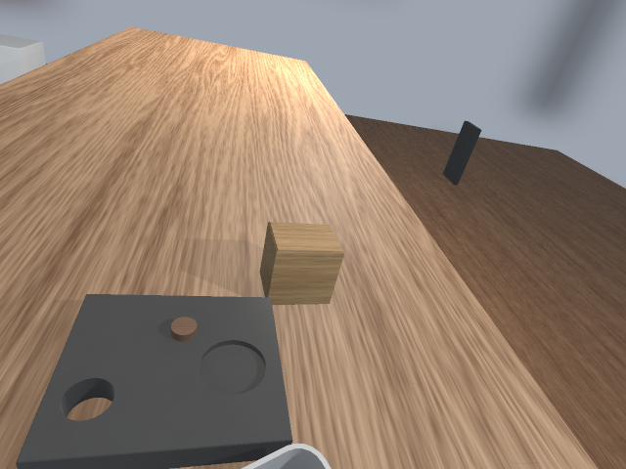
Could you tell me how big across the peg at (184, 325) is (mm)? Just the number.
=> 16
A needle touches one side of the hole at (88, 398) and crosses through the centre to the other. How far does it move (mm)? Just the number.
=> 26
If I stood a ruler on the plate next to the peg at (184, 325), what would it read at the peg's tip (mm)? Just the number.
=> 6
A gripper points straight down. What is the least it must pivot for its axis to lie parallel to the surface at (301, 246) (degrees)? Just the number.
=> 88
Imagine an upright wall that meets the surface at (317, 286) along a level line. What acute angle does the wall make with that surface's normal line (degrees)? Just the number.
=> 90
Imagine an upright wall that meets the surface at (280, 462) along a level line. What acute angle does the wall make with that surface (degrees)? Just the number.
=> 0
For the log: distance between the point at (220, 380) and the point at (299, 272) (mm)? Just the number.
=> 103
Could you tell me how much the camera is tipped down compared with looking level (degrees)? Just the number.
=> 31
